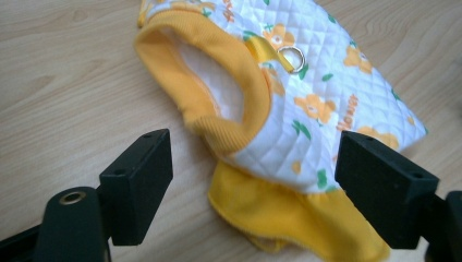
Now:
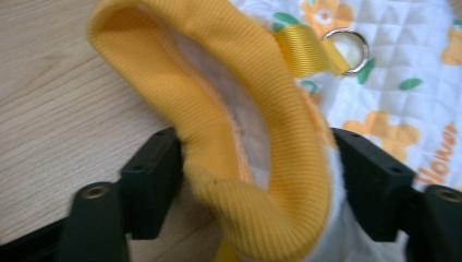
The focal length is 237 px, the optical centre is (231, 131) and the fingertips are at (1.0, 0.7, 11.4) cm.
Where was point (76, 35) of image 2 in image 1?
[113, 47]
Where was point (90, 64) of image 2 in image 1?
[123, 66]
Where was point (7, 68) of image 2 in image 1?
[67, 67]
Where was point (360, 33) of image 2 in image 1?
[299, 49]
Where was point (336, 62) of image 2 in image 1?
[285, 64]
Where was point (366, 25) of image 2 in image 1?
[302, 45]
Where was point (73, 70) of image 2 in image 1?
[112, 69]
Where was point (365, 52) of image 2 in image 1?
[302, 61]
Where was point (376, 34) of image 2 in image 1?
[308, 50]
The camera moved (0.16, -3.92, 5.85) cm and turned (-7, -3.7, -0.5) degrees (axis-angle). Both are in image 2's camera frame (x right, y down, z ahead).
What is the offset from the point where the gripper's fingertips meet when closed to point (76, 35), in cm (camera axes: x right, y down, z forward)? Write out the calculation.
Match in image 1: (113, 47)
Lens distortion: small
Without the rotation = (113, 47) rotated by (7, 3.7, 0.5) degrees = (127, 15)
Parallax in x = 127 - 76 = 51 px
Pixels from centre = 127 - 231 = -104 px
Depth = (focal length * move right - pixels from centre * move ahead) / parallax = (237 * 0.16 - (-104) * 5.85) / 51 = (37.92 - (-608.4)) / 51 = 646.32 / 51 = 12.7 cm
Right of the camera = (x - centre x) * depth / focal length = (76 - 231) * 12.7 / 237 = -8.3 cm
Down from the camera = (y - centre y) * depth / focal length = (35 - 131) * 12.7 / 237 = -5.1 cm
From the fingertips = (right, down, depth) - fingertips = (-8.3, -5.1, 12.7) - (1.0, 0.7, 11.4) = (-9.3, -5.8, 1.3) cm
Is that point where the fingertips would close? no
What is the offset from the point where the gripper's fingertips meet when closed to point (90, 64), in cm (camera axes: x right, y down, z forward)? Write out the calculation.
Match in image 1: (123, 66)
Lens distortion: small
Without the rotation = (123, 66) rotated by (7, 3.7, 0.5) degrees = (138, 35)
Parallax in x = 138 - 90 = 48 px
Pixels from centre = 138 - 231 = -93 px
Depth = (focal length * move right - pixels from centre * move ahead) / parallax = (237 * 0.16 - (-93) * 5.85) / 48 = (37.92 - (-544.05)) / 48 = 581.97 / 48 = 12.1 cm
Right of the camera = (x - centre x) * depth / focal length = (90 - 231) * 12.1 / 237 = -7.2 cm
Down from the camera = (y - centre y) * depth / focal length = (64 - 131) * 12.1 / 237 = -3.4 cm
From the fingertips = (right, down, depth) - fingertips = (-7.2, -3.4, 12.1) - (1.0, 0.7, 11.4) = (-8.2, -4.1, 0.7) cm
Is that point where the fingertips would close? no
